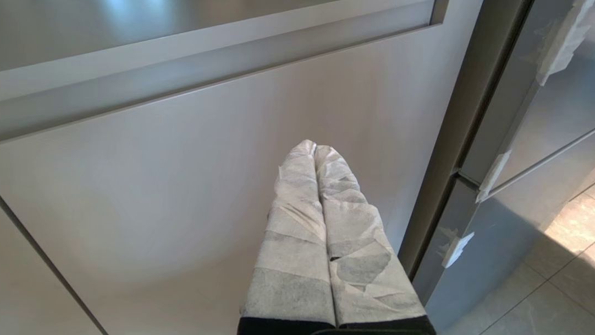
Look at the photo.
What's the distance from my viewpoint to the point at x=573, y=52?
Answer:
441 millimeters.
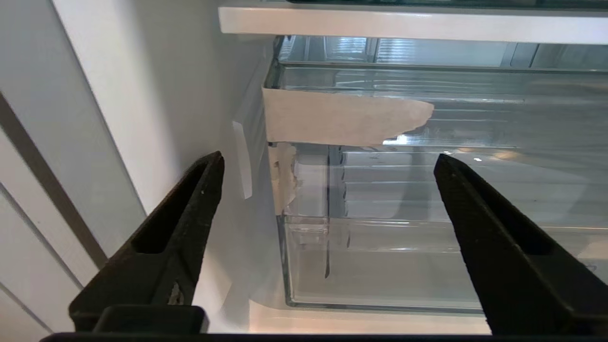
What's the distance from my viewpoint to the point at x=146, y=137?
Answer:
106 millimeters.
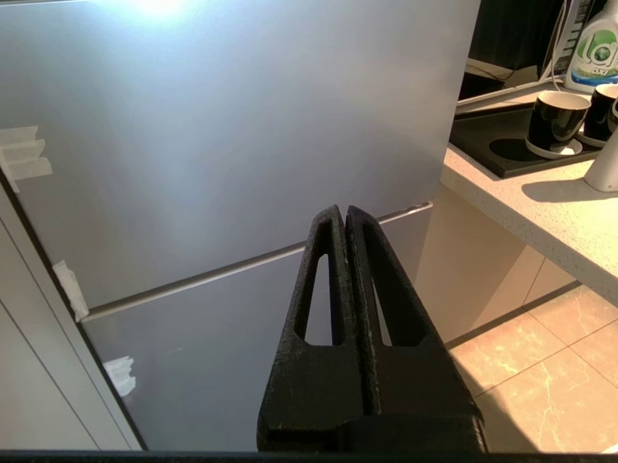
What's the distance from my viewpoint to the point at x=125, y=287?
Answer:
564 millimeters.
